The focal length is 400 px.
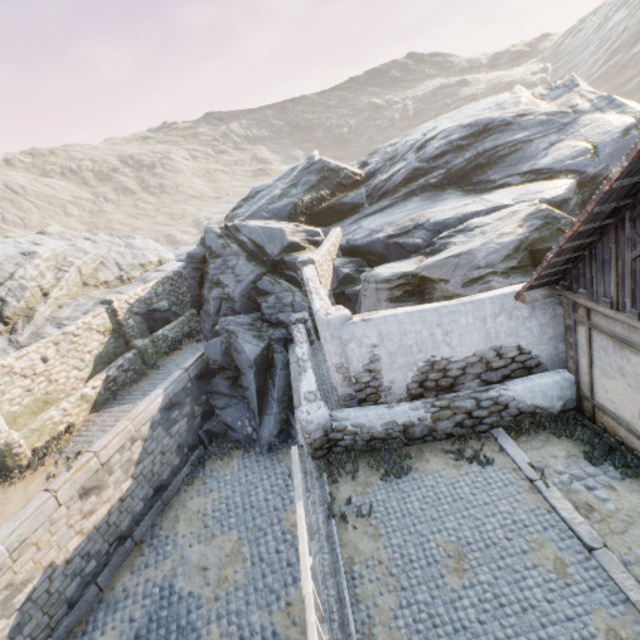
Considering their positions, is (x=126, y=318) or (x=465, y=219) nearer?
(x=465, y=219)

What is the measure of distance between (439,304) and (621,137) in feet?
45.5

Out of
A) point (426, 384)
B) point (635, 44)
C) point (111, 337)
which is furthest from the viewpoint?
point (635, 44)

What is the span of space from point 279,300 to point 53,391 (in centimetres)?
877

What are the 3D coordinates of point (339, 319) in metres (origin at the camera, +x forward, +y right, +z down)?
(8.86, 0.43, -0.05)

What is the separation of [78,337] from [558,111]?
23809 mm

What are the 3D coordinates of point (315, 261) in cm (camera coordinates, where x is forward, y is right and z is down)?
(1447, -16, -217)

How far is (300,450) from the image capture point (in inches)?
402

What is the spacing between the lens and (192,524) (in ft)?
44.0

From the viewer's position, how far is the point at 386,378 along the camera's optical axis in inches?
368

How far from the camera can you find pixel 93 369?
16.1m

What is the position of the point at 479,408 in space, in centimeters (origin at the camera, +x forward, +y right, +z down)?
(898, 346, 189)

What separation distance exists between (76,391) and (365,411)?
445 inches

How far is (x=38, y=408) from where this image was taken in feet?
46.0

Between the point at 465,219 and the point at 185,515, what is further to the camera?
the point at 465,219

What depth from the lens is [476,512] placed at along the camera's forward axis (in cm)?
753

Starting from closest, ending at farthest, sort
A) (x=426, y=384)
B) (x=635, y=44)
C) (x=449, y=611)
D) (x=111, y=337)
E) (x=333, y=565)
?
(x=449, y=611) < (x=333, y=565) < (x=426, y=384) < (x=111, y=337) < (x=635, y=44)

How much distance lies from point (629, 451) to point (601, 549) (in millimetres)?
2206

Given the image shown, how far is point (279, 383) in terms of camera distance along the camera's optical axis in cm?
1567

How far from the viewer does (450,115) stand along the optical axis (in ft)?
82.4

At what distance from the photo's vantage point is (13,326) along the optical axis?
18180 mm

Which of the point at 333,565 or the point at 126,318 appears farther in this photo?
the point at 126,318

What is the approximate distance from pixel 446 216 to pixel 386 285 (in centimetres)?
508
